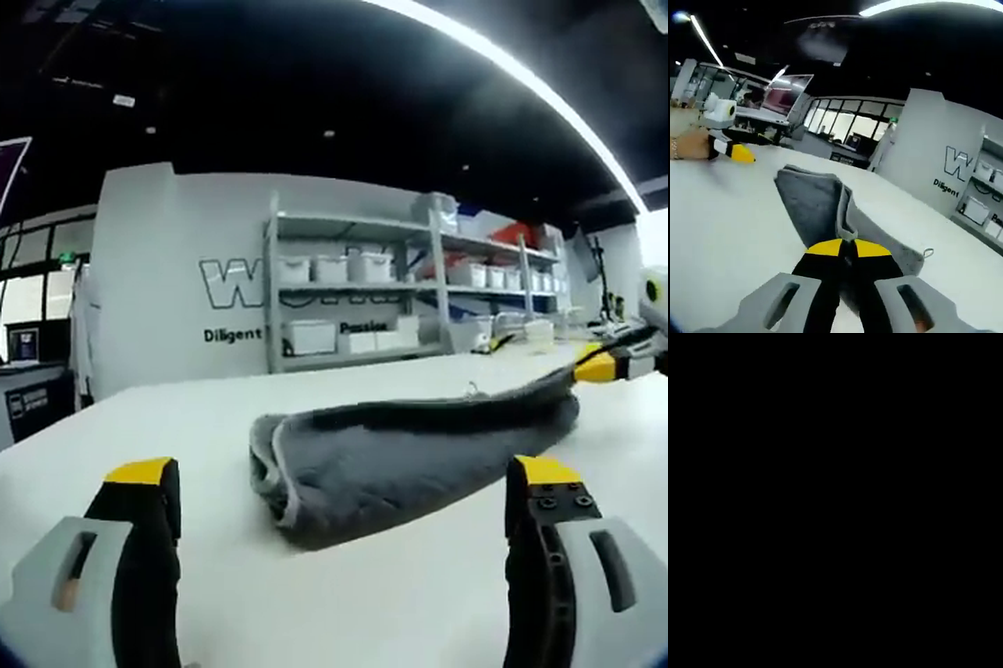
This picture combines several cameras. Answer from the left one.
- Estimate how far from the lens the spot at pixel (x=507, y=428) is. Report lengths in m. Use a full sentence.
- The camera is separated from the spot at pixel (x=507, y=428) by 0.247 meters.
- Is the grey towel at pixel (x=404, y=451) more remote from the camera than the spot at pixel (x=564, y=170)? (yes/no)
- no
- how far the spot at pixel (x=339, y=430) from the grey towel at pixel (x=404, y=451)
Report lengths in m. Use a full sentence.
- The distance separating the spot at pixel (x=339, y=430) and the grey towel at pixel (x=404, y=451) is roughly 0.072 meters.
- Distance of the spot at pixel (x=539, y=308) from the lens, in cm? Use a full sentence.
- The spot at pixel (x=539, y=308) lies at roughly 405.9 centimeters from the camera.
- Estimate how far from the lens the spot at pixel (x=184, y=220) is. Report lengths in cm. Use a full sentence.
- The spot at pixel (x=184, y=220) appears at a camera distance of 238.0 centimeters.
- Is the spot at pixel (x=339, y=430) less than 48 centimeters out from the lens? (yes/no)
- yes
